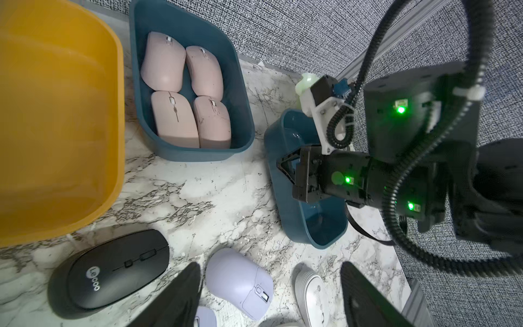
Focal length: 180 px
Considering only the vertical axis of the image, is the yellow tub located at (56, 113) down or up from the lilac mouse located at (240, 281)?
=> up
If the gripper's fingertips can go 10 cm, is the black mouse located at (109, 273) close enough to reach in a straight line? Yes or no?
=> No
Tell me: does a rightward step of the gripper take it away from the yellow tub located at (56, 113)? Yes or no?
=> Yes
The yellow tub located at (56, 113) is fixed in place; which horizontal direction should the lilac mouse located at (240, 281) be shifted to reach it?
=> left
